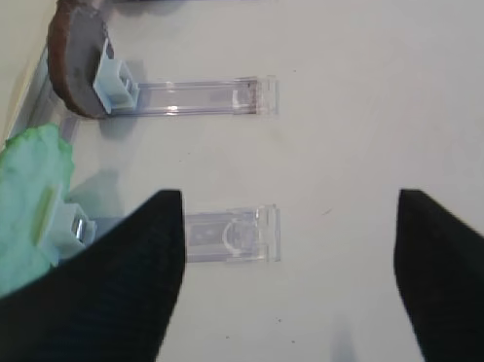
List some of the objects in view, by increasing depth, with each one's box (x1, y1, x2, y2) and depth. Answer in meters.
- clear plastic rail: [93, 204, 281, 263]; 0.333 m
- clear plastic rail: [111, 76, 278, 117]; 0.409 m

